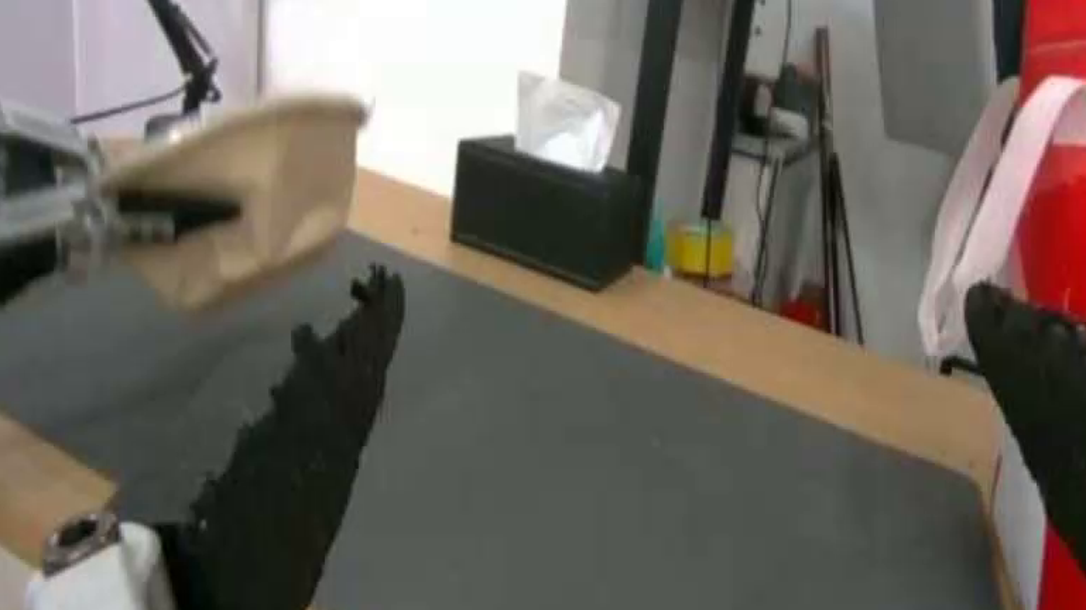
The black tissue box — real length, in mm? Approximately 233 millimeters.
